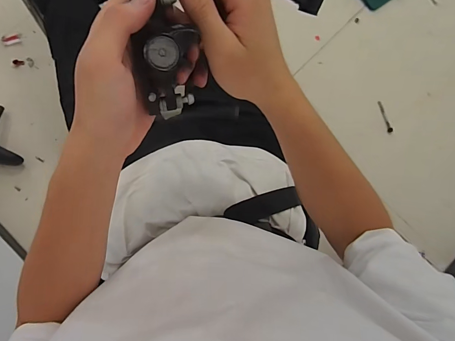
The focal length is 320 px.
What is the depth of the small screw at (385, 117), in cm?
111.2
